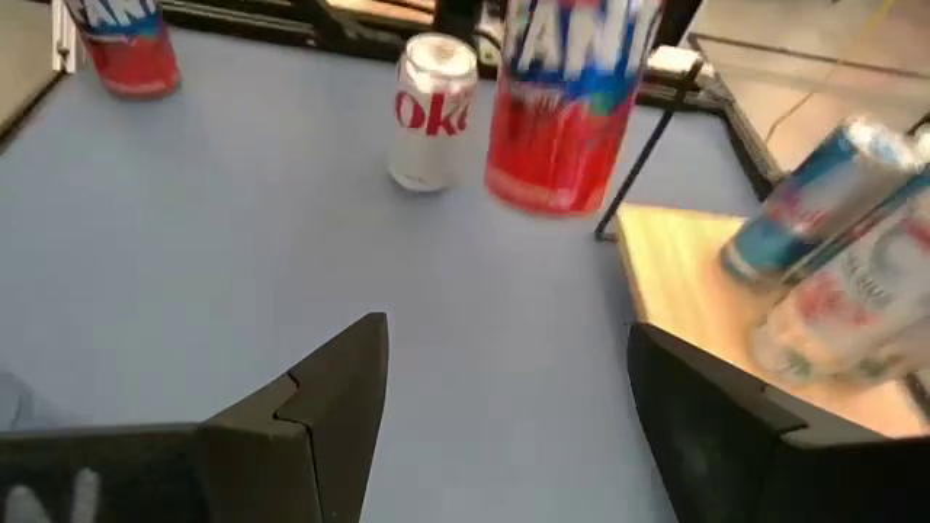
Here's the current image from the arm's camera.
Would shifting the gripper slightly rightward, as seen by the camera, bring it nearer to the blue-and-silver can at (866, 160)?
yes

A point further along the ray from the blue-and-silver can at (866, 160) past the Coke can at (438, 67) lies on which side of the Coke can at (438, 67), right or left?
left

